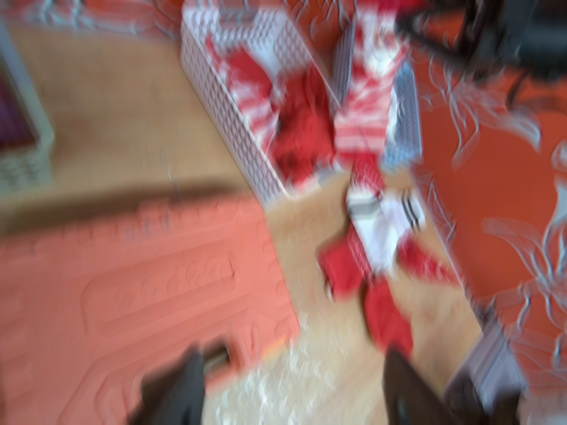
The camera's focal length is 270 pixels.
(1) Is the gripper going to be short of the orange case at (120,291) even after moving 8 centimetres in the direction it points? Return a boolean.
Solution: True
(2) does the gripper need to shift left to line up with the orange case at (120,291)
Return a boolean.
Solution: True
